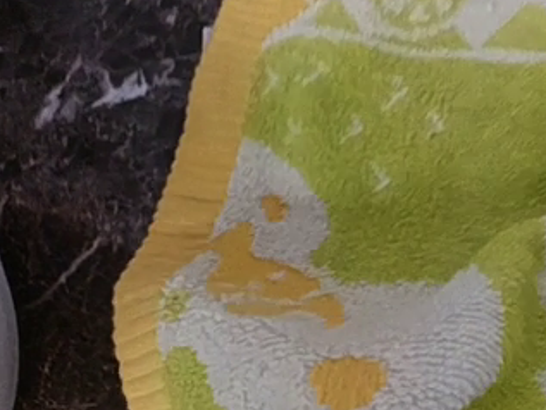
Input: What's the depth to the spot at (204, 86) (mm)? No need to be exact.
Output: 169
Input: What's the depth to the spot at (24, 352) (mm)? No need to be exact.
Output: 166
Input: What's the depth to the spot at (386, 316) (mm)? No need to be exact.
Output: 121
